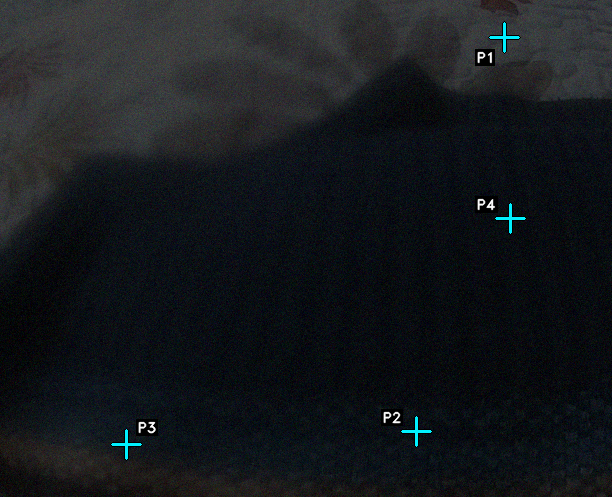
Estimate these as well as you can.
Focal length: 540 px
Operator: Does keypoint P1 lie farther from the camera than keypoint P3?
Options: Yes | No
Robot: Yes
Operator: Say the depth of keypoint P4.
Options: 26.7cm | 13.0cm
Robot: 13.0cm
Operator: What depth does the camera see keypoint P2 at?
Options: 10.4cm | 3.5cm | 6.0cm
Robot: 10.4cm
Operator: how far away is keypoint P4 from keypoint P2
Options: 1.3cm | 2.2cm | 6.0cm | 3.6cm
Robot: 6.0cm
